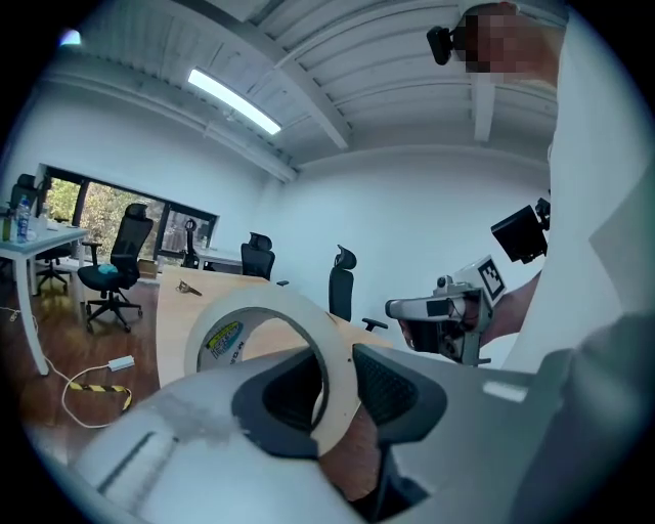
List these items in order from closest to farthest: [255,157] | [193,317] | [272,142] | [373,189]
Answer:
1. [193,317]
2. [373,189]
3. [255,157]
4. [272,142]

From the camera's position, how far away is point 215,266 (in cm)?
220.3

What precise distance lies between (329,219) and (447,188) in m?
1.402

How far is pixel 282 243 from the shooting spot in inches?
94.07

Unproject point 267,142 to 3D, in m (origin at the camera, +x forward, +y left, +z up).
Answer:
(2.304, 1.176, 2.279)

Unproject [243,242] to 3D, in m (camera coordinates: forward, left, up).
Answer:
(2.778, 1.726, 0.461)

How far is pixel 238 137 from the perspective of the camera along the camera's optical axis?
1622 millimetres

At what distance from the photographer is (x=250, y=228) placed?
110.99 inches

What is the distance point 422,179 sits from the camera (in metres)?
1.377

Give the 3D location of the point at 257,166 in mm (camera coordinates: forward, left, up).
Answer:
(2577, 1454, 1961)

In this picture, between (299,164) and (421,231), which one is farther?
(299,164)

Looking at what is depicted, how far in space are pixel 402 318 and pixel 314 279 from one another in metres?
1.809

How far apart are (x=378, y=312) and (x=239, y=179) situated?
3139 mm

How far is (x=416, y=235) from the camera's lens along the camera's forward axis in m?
1.376

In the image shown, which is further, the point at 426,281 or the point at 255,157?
the point at 255,157

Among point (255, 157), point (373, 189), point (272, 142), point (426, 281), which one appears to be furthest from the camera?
point (272, 142)

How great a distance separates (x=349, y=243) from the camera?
5.762 feet

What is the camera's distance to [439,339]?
0.190 metres

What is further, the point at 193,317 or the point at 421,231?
the point at 421,231

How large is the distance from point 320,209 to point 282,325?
181.0 centimetres

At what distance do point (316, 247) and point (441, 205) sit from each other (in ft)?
4.945

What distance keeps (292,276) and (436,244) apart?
1823mm

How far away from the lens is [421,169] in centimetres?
138.9
